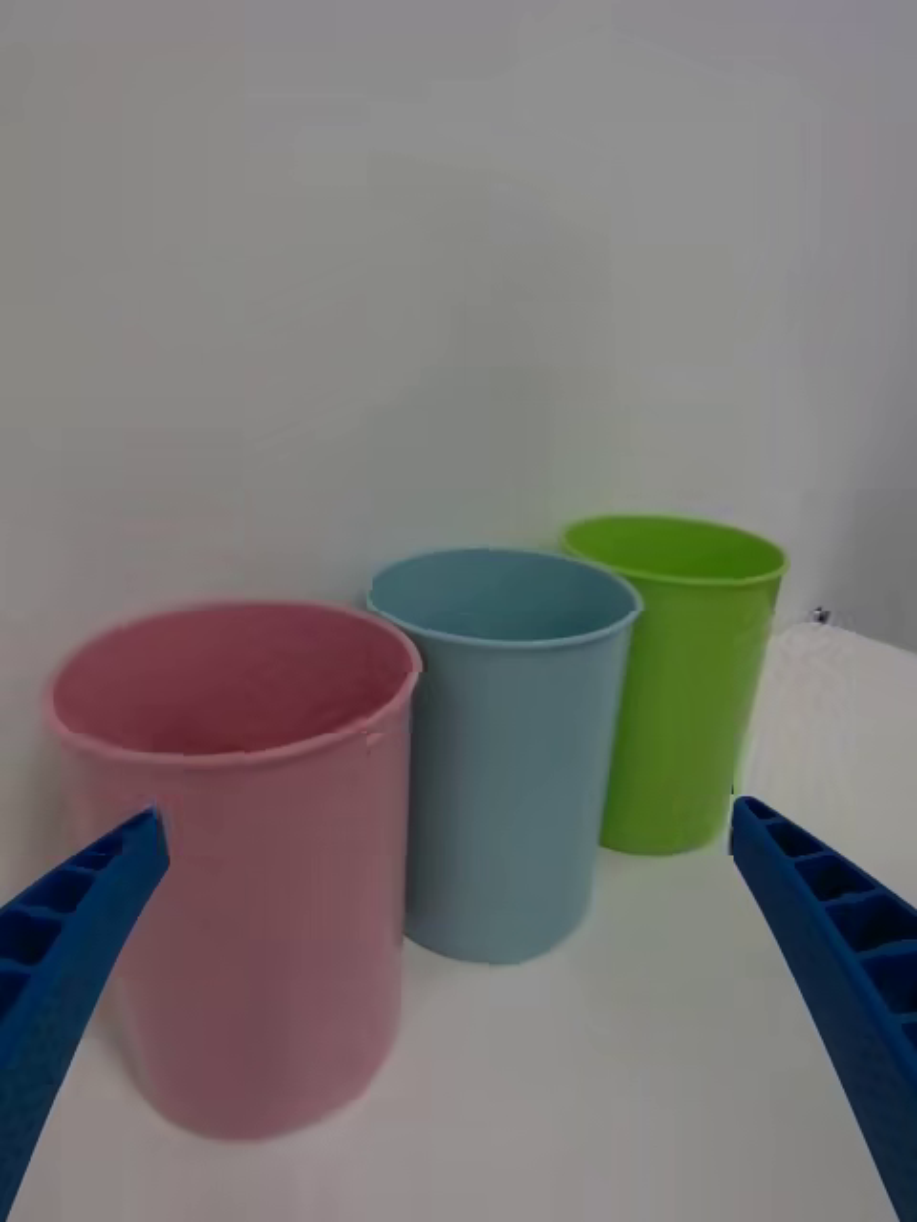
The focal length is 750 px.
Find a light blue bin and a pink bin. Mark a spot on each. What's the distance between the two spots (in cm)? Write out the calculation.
Light blue bin: pixel (507, 745), depth ≈ 40.7 cm
Pink bin: pixel (241, 858), depth ≈ 29.8 cm
Difference in the image plane ≈ 11.6 cm
Depth difference = 40.7 - 29.8 = 10.9 cm
Straight-line distance = sqrt(difference in the image plane^2 + depth difference^2) = sqrt(11.6^2 + 10.9^2) = 15.9 cm
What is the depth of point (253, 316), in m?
0.400
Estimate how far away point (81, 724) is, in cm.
34.1
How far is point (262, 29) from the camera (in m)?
0.359
